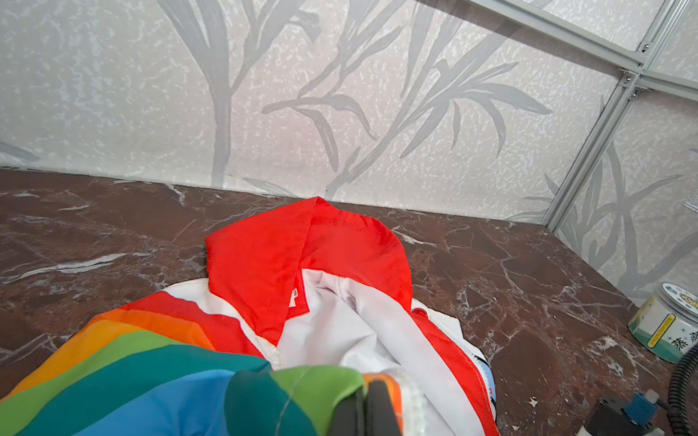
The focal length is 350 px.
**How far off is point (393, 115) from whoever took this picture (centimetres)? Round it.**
65 cm.

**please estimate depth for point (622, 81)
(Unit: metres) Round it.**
0.74 m.

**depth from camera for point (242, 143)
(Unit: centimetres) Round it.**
60 cm.

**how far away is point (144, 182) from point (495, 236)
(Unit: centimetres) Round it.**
65 cm.

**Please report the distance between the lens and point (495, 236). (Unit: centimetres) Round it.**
73 cm.

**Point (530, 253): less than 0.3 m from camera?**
Nope.

